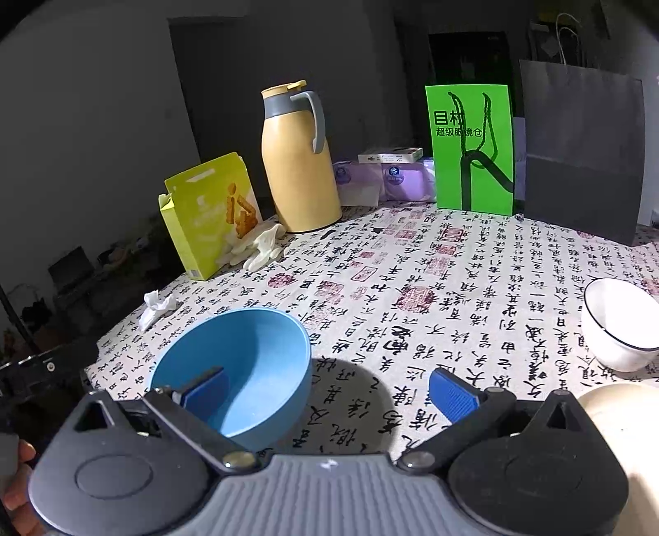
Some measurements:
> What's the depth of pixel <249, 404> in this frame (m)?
0.29 metres
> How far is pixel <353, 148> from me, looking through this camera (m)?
2.79 metres
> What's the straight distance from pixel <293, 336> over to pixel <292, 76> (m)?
3.20 metres
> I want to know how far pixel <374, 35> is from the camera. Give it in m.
2.10 metres
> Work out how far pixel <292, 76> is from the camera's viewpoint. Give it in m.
2.50 metres
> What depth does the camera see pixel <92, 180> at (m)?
1.72 metres
